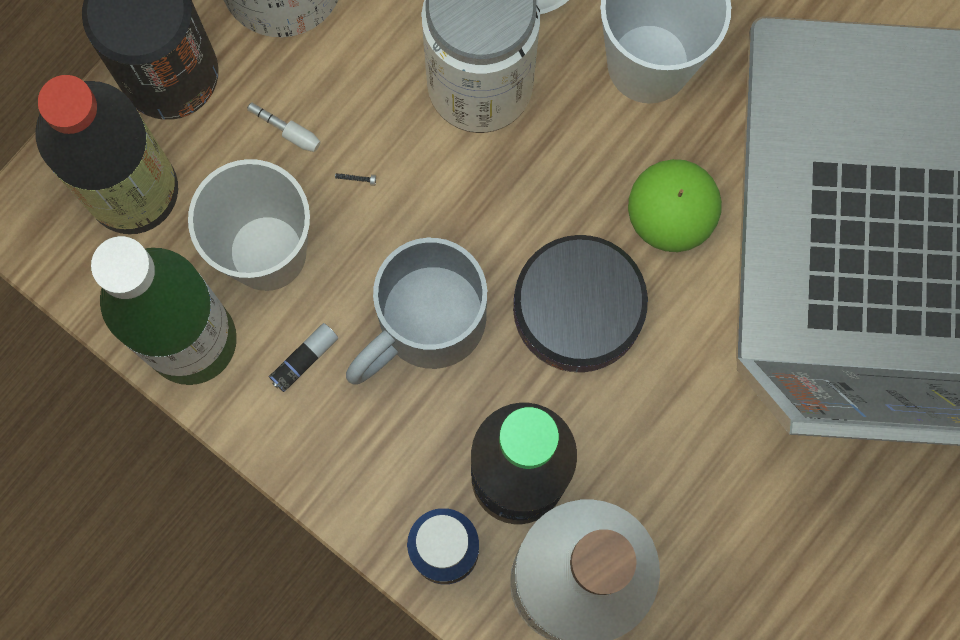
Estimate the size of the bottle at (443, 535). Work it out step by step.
Actual size ~ 4.5 cm
Endpoints: (443, 508), (443, 584)
Size in the image = 584 - 508 = 76 px
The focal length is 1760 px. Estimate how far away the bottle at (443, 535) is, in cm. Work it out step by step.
Distance from the camera = focal length * actual size / size in the image = 1760 * 4.5 / 76 = 104.2 cm
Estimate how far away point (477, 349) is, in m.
1.140
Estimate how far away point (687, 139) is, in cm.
116.6
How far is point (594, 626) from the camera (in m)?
0.905
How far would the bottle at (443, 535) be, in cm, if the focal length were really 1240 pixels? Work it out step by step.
Distance from the camera = focal length * actual size / size in the image = 1240 * 4.5 / 76 = 73.4 cm
